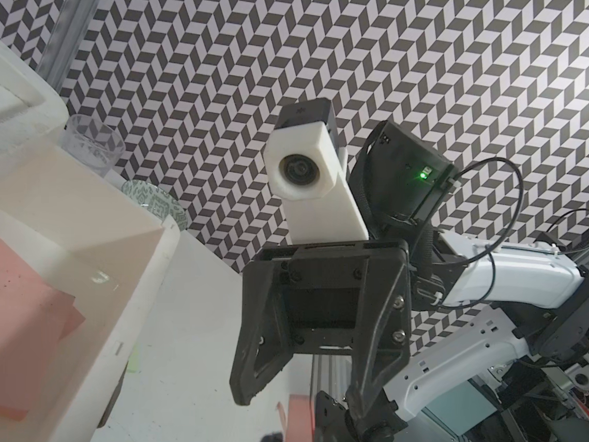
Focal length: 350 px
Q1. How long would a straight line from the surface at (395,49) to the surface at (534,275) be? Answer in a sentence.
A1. It comes to 43.1 centimetres.

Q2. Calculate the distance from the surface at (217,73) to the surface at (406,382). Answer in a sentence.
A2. It's about 59.7 centimetres.

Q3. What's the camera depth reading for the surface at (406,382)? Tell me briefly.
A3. Maybe 48.4 centimetres.

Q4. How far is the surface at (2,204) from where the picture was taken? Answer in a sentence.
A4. It's about 25.2 centimetres away.

